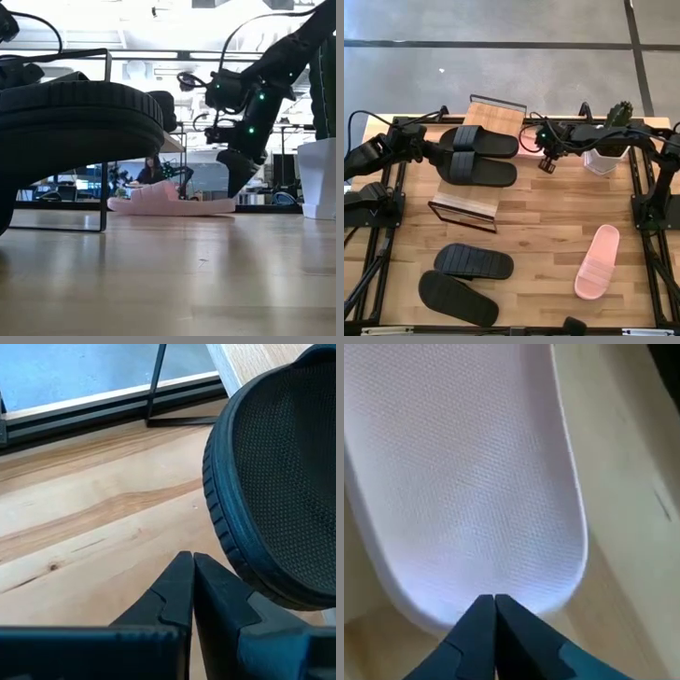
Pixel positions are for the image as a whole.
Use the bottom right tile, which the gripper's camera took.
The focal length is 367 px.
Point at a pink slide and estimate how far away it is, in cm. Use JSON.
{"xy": [456, 479], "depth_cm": 13.5}
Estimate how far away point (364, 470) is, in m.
0.127
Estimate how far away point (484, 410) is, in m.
0.138
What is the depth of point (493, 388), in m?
0.139
